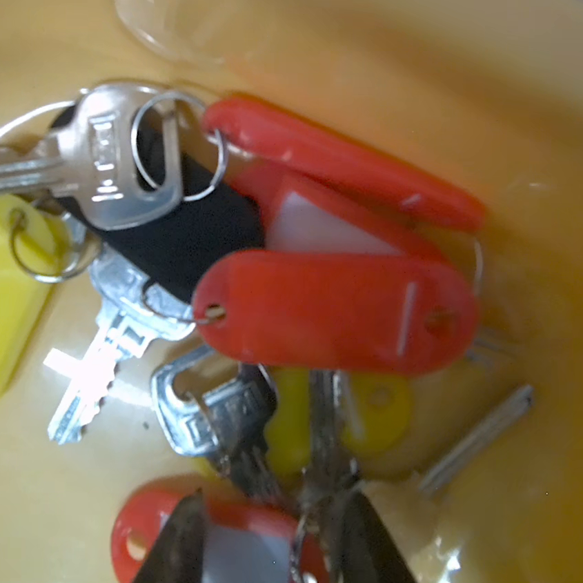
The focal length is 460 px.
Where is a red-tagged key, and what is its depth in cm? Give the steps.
Pixel: (343, 311)
Endpoints: (193, 307), (478, 318)
Span in pixels = √((478 − 193)² + (318 − 307)²) = 285 px
True span ≈ 5.1 cm
Distance from the camera = focal length × true span ÷ span in pixels = 460 × 5.1 ÷ 285 = 8.2 cm
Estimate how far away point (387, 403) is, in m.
0.095
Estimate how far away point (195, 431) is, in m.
0.098
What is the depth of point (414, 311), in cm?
8.1
